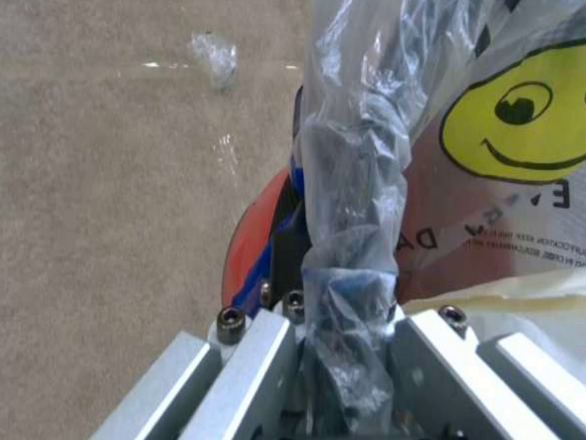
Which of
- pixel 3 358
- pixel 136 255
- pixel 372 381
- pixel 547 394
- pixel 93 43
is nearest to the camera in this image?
pixel 547 394

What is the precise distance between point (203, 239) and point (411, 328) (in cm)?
50.2

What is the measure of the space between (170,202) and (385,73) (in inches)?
19.65

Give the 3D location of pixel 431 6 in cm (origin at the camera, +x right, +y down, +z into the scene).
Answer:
(4.8, -5.5, 11.1)

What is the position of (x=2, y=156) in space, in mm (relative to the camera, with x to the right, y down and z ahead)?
(-418, -69, 454)

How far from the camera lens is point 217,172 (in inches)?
24.05

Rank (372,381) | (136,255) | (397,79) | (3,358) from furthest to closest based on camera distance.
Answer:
1. (136,255)
2. (3,358)
3. (397,79)
4. (372,381)

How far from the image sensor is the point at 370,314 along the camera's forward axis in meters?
0.094

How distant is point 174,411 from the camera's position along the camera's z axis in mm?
70

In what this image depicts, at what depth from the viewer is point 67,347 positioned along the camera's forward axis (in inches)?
16.24

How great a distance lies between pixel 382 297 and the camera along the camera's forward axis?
0.313ft

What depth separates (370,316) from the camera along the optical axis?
94 mm

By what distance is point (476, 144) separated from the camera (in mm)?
192

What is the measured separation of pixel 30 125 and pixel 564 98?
24.87 inches

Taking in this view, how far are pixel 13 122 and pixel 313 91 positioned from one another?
56.5 cm

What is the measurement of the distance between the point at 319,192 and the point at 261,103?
0.656 meters

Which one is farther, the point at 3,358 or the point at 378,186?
the point at 3,358

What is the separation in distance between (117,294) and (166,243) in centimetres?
9.3

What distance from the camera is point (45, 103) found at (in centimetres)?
50.8

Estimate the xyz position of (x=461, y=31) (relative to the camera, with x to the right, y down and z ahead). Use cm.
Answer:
(5.8, -4.9, 11.3)

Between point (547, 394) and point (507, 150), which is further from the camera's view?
point (507, 150)

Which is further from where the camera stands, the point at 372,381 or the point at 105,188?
the point at 105,188

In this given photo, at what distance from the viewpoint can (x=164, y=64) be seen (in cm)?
64.0
